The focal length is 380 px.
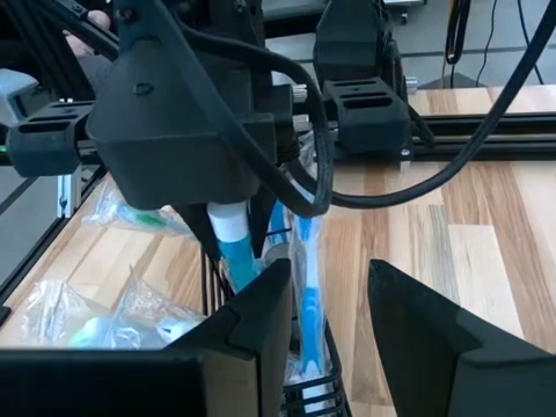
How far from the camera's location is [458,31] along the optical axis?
3.893 ft

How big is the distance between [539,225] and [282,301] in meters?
0.379

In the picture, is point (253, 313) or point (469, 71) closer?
point (253, 313)

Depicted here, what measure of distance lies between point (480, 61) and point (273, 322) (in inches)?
106.23

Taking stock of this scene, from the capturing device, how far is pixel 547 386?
0.128ft

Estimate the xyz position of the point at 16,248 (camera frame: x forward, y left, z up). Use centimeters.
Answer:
(167.6, 113.7, -17.5)

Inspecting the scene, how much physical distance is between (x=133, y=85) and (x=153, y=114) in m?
0.017

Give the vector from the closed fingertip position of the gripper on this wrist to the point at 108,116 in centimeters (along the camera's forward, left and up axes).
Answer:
(0.6, 6.6, 4.6)

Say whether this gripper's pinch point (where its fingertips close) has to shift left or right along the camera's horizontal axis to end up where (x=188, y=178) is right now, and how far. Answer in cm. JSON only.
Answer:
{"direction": "left", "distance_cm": 4.3}

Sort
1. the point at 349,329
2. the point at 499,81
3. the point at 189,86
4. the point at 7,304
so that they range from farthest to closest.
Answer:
the point at 499,81 > the point at 7,304 > the point at 349,329 > the point at 189,86

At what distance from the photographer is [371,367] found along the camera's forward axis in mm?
289

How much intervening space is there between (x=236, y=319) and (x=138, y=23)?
0.122 metres

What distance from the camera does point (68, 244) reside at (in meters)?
0.452

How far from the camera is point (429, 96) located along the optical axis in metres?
0.557

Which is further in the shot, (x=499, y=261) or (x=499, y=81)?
(x=499, y=81)

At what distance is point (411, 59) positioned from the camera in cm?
237.2

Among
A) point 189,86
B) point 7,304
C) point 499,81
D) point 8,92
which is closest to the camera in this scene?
point 189,86

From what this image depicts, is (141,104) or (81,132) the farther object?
(81,132)

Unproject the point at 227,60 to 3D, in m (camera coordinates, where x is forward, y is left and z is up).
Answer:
(0.128, 0.017, 0.050)

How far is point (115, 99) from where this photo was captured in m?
0.119

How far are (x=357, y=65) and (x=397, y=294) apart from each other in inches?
13.14

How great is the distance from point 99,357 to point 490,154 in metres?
0.487

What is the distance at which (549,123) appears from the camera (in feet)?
1.457

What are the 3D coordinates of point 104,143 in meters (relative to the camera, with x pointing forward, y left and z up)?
(0.110, 0.050, 0.019)

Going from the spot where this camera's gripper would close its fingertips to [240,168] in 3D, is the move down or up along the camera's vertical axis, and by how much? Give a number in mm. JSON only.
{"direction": "up", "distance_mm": 31}

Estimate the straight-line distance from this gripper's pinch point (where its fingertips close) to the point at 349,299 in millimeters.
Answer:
242

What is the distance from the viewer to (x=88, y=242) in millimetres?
448
